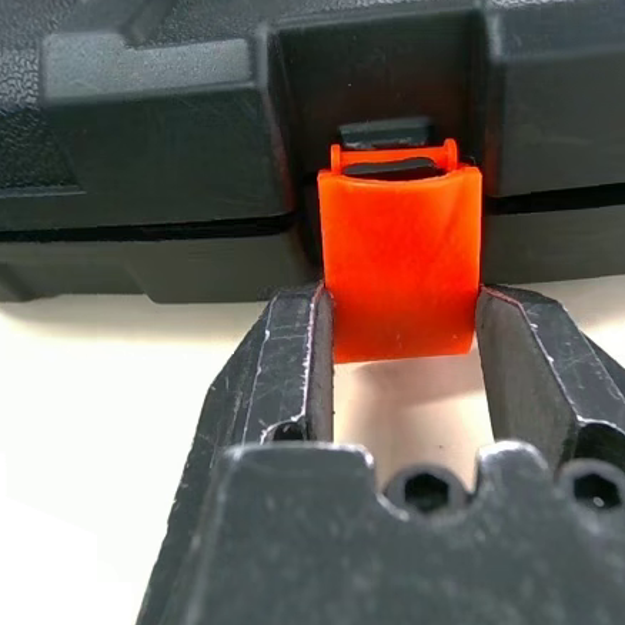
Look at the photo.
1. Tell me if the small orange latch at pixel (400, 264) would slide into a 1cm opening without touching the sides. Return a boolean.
false
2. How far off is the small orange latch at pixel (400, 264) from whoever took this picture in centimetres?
In this image, the depth of the small orange latch at pixel (400, 264) is roughly 9.8cm.
